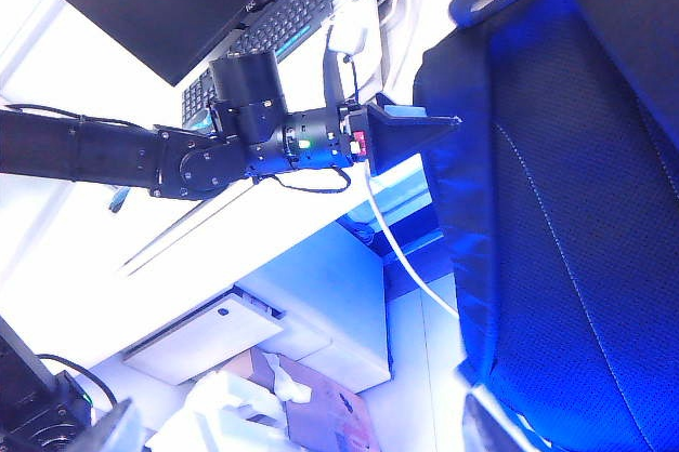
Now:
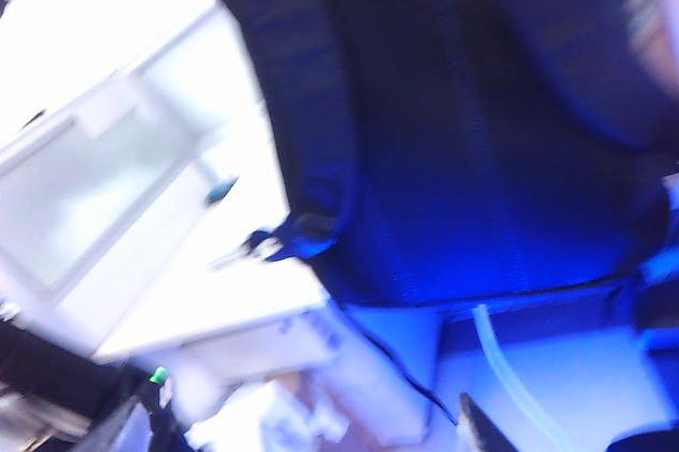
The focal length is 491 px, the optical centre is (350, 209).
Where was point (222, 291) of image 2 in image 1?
[142, 290]
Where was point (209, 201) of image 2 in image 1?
[111, 208]
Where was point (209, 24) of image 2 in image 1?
[55, 14]
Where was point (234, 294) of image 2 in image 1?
[154, 290]
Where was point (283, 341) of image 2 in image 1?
[225, 323]
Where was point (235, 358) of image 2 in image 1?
[182, 354]
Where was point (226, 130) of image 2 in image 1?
hidden
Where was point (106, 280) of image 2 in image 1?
[20, 313]
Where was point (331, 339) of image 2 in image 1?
[273, 311]
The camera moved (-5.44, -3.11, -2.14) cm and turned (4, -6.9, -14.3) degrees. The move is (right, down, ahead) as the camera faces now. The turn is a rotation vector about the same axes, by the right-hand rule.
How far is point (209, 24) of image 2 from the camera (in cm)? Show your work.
Same point in image 1: (55, 14)
Lens distortion: small
Without the rotation = (55, 14) rotated by (-4, 6.9, 14.3) degrees = (184, 8)
Shift in x = 184 - 209 = -25 px
Pixels from centre = 184 - 350 = -166 px
Depth = (focal length * move right - pixels from centre * move ahead) / shift = (491 * (-5.44) - (-166) * (-2.14)) / (-25) = (-2671.04 - 355.24) / (-25) = -3026.28 / (-25) = 121.1 cm
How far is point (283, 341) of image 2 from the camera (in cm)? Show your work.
Same point in image 1: (225, 323)
Lens distortion: small
Without the rotation = (225, 323) rotated by (-4, 6.9, 14.3) degrees = (256, 329)
Shift in x = 256 - 283 = -27 px
Pixels from centre = 256 - 350 = -94 px
Depth = (focal length * move right - pixels from centre * move ahead) / shift = (491 * (-5.44) - (-94) * (-2.14)) / (-27) = (-2671.04 - 201.16) / (-27) = -2872.2 / (-27) = 106.4 cm
